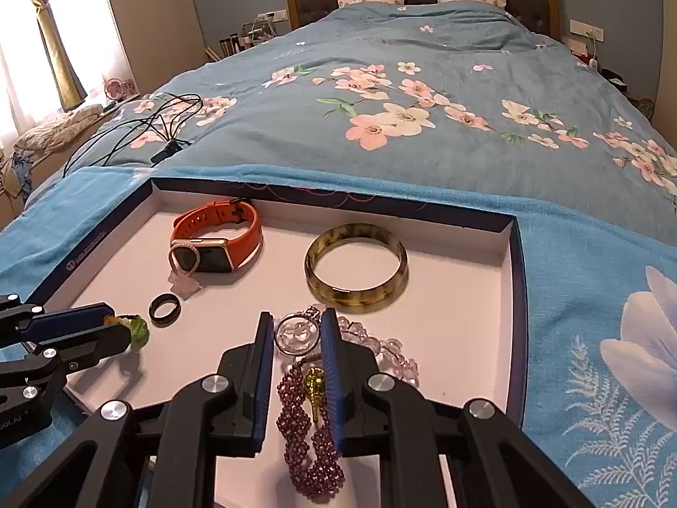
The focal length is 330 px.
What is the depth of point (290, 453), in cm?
12.4
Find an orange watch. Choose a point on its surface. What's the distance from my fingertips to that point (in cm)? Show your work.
Where the fingertips would meet: at (297, 332), depth ≈ 12.9 cm
Orange watch: at (216, 255), depth ≈ 20.7 cm
Forward = object depth - fingertip depth = 20.7 - 12.9 = 7.8 cm
Right of the fingertips ≈ -5.1 cm
Down from the fingertips ≈ -2.7 cm
Total distance = √(forward² + right² + down²) = √(7.8² + (-5.1)² + (-2.7)²) = 9.7 cm
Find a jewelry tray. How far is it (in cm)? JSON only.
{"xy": [459, 318], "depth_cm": 15.9}
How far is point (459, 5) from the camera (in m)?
1.253
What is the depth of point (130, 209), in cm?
27.1
